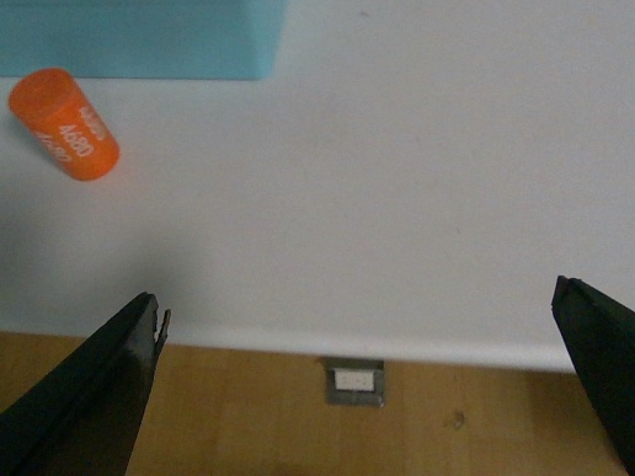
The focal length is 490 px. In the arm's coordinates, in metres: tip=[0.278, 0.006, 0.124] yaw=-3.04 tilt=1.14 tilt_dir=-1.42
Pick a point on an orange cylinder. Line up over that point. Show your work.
Orange cylinder: at (47, 101)
Where the gripper would land: (344, 445)
Offset right in the image ≈ -0.190 m
Offset up in the image ≈ 0.195 m
Image right, in the arm's axes = (cos(yaw), sin(yaw)) = (cos(-3.04), sin(-3.04)) = (-0.995, -0.101)
Image up, in the arm's axes = (-sin(yaw), cos(yaw)) = (0.101, -0.995)
Move = offset right × image right + offset up × image up = -0.190 × (-0.995, -0.101) + 0.195 × (0.101, -0.995) = (0.209, -0.175) m
New position = tip + move = (0.278, 0.006) + (0.209, -0.175) = (0.487, -0.169) m
Distance to move = √(0.209² + (-0.175)²) = 0.273 m
Already lined up (within 0.02 m)? 0.273 ≥ 0.02, so no
